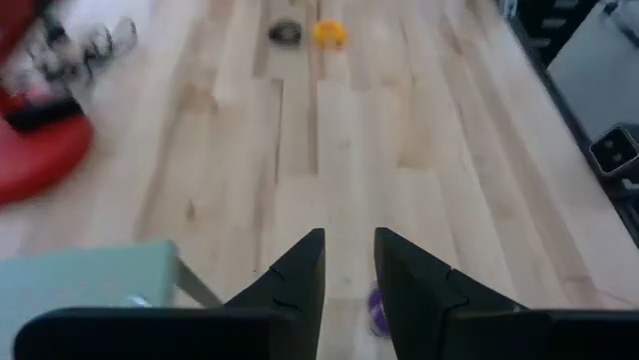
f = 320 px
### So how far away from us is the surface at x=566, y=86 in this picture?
About 73.6 in.

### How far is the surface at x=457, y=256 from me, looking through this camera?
Maybe 12.0 in.

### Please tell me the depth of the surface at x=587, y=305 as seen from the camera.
About 11.3 in.

